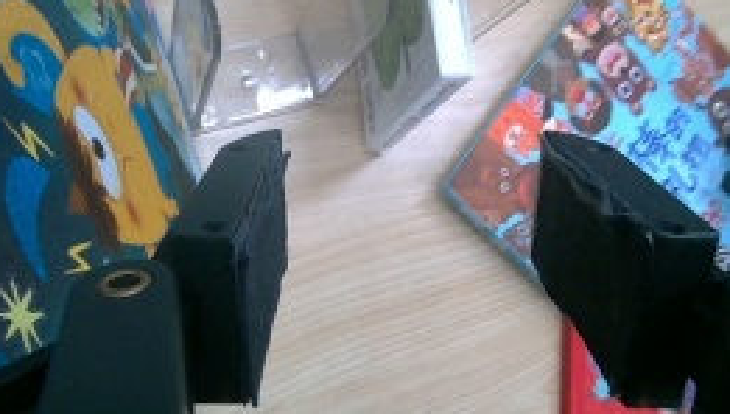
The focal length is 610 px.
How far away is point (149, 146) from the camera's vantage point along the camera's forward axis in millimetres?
263

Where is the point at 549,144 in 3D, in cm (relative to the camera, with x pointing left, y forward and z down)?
(-3.1, 10.2, -1.1)

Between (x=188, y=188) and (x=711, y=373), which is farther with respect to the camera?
(x=188, y=188)

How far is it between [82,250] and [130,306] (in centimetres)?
13.0

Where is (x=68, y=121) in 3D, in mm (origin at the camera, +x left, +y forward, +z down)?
(98, 197, -28)

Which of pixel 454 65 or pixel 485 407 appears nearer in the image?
pixel 454 65

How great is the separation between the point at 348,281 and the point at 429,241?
60 mm

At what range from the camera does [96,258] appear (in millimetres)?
190

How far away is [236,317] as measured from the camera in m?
0.078

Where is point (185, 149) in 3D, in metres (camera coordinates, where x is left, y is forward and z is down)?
(0.093, 0.313, -0.030)

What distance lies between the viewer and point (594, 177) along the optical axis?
89 millimetres

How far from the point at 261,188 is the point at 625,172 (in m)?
0.054

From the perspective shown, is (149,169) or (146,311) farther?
(149,169)

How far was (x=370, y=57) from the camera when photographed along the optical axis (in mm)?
350

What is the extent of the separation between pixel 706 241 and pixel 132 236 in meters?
0.193

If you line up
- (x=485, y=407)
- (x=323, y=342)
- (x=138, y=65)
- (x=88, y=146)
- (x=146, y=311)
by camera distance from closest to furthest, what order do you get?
(x=146, y=311) → (x=88, y=146) → (x=138, y=65) → (x=323, y=342) → (x=485, y=407)

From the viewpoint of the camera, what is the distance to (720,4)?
524 mm

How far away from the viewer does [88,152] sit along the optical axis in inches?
8.04

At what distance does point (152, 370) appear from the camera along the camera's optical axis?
57mm

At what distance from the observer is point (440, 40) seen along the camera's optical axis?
25.2cm

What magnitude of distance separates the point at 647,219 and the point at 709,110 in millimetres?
461

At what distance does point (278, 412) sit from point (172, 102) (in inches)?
7.01

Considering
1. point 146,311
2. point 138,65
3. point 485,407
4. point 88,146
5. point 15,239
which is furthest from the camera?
point 485,407
